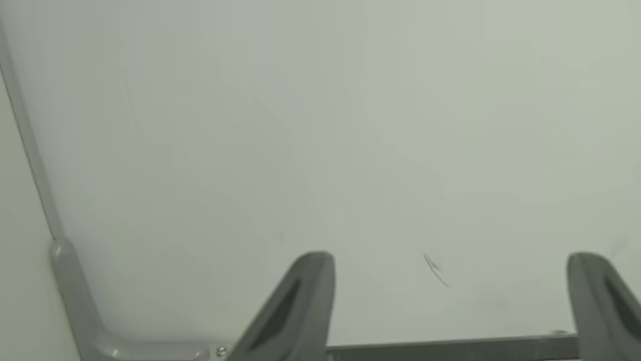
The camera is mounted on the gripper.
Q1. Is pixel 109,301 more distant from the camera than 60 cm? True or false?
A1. True.

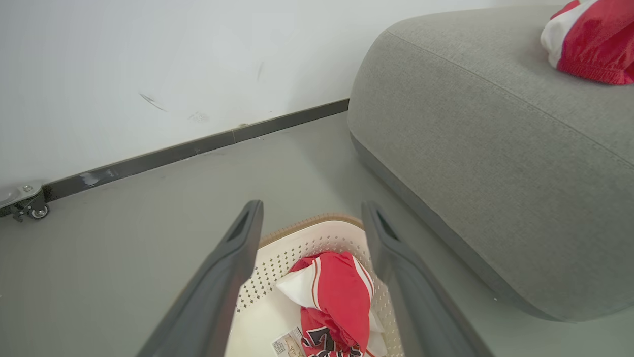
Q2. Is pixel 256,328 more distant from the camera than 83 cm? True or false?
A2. False.

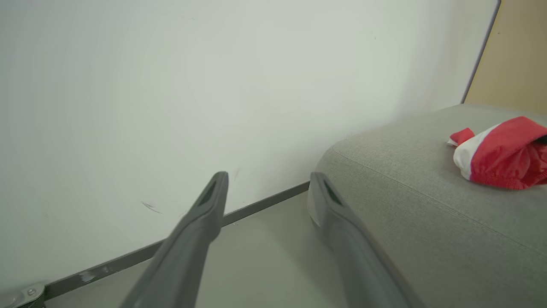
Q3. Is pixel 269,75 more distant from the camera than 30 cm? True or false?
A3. True.

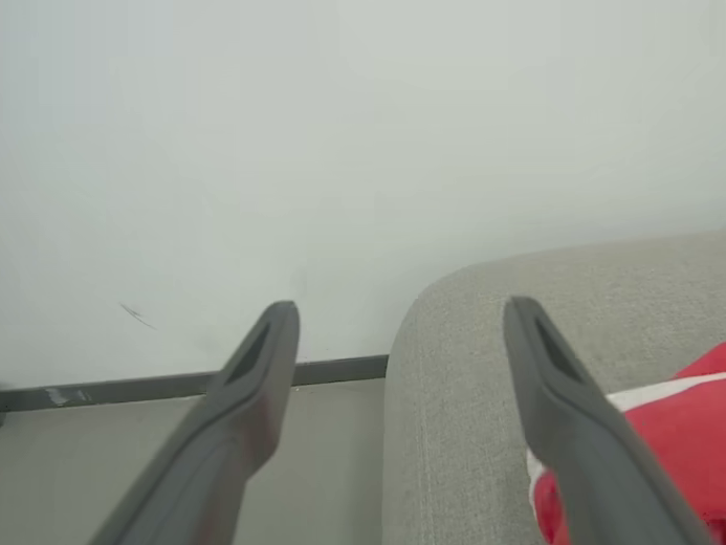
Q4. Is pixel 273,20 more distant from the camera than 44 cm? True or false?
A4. True.

